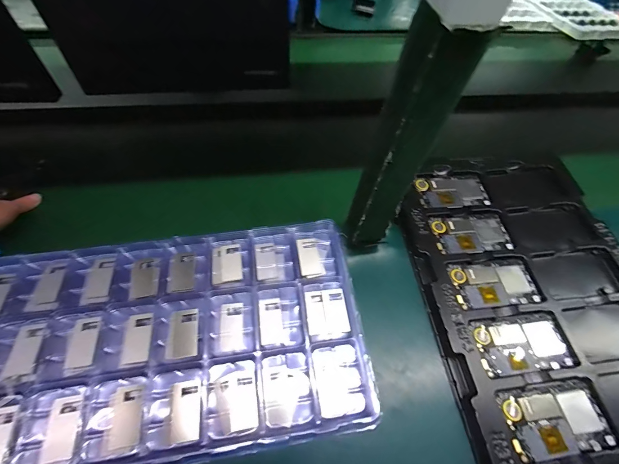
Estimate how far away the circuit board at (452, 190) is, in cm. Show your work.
Edge pixels: (416, 191), (484, 188)
Actual size ≈ 11.5 cm
Size in the image = sqrt((484 - 416)^2 + (191 - 188)^2) = 68 px
Focal length ≈ 290 px
Depth = focal length * actual size / size in the image = 290 * 11.5 / 68 = 49.0 cm
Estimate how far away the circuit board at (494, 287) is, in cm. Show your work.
Edge pixels: (454, 295), (536, 287)
Actual size ≈ 11.8 cm
Size in the image = sqrt((536 - 454)^2 + (295 - 287)^2) = 82 px
Depth = focal length * actual size / size in the image = 290 * 11.8 / 82 = 41.7 cm
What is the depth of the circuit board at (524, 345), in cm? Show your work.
Edge pixels: (470, 323), (578, 364)
Actual size ≈ 15.1 cm
Size in the image = sqrt((578 - 470)^2 + (364 - 323)^2) = 116 px
Depth = focal length * actual size / size in the image = 290 * 15.1 / 116 = 37.8 cm
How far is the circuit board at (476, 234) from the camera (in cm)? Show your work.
Edge pixels: (428, 221), (513, 248)
Actual size ≈ 14.1 cm
Size in the image = sqrt((513 - 428)^2 + (248 - 221)^2) = 89 px
Depth = focal length * actual size / size in the image = 290 * 14.1 / 89 = 45.9 cm
